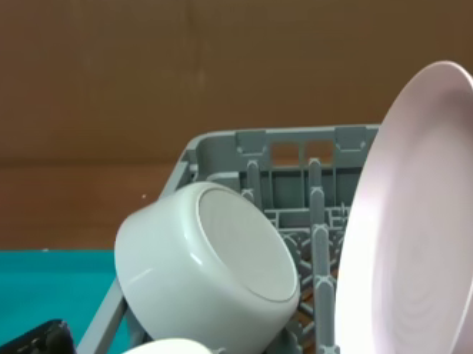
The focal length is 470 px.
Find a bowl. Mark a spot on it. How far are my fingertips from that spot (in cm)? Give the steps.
Where the fingertips would meet: pixel (293, 346), depth: about 9.5 cm
Bowl: pixel (212, 264), depth: about 23.0 cm
Forward = object depth - fingertip depth = 23.0 - 9.5 = 13.5 cm
Right of the fingertips: about -4.0 cm
Down from the fingertips: about 0.9 cm
Straight-line distance = sqrt(forward^2 + right^2 + down^2) = sqrt(13.5^2 + (-4.0)^2 + 0.9^2) = 14.1 cm
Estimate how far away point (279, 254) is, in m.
0.293
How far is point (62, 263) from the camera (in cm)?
41.7
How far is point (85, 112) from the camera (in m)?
0.615
